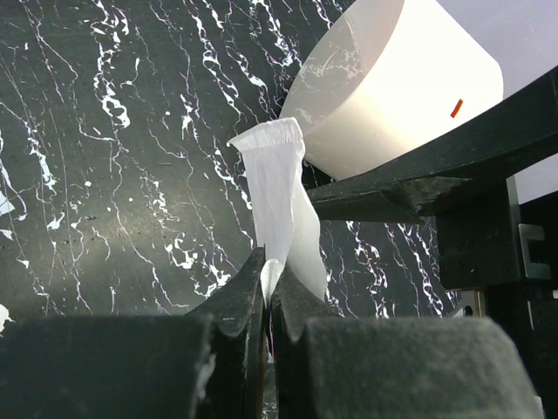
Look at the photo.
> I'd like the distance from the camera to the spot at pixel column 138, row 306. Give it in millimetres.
Roughly 392 millimetres from the viewpoint.
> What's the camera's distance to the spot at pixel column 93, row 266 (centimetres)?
Roughly 37.6 centimetres from the viewpoint.
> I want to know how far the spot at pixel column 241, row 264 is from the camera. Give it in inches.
Roughly 18.4 inches.
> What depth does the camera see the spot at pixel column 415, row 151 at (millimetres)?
Somewhere near 135 millimetres.
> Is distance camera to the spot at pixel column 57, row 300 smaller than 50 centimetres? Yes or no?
Yes
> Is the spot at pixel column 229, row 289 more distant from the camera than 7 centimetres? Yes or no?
Yes
